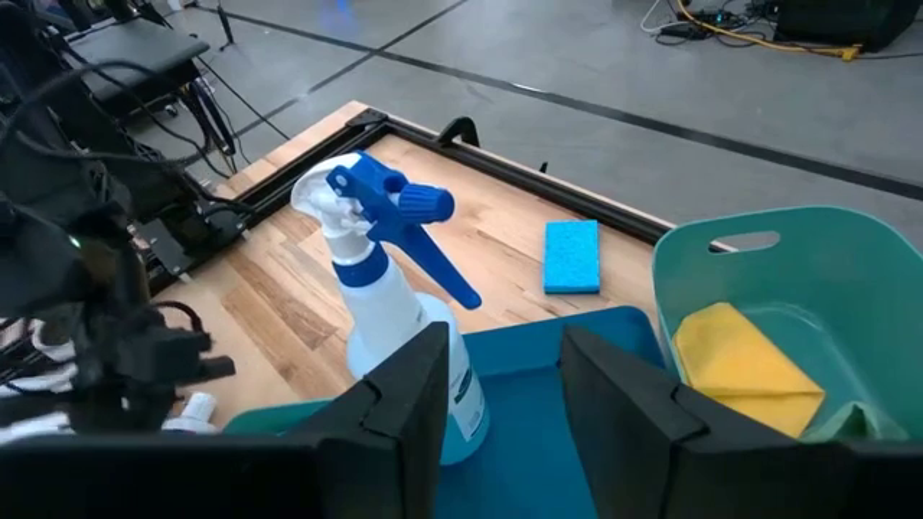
**Question:** Towing the spray bottle @ (372, 209) and the blue sponge @ (571, 237) away from the lens together, is the spray bottle @ (372, 209) the trailing one?
**Answer:** yes

**Question:** If this photo were cropped to just its right half, would most of the small green basket @ (825, 287) survive the crop?
**Answer:** yes

**Question:** Facing the camera, which way do I nudge the blue sponge @ (571, 237) so it gets nearer the spray bottle @ (372, 209), my right or left?
**Answer:** right

**Question:** When the spray bottle @ (372, 209) is pulled away from the blue sponge @ (571, 237), which side of the spray bottle @ (372, 209) goes first, right or left?
**Answer:** left

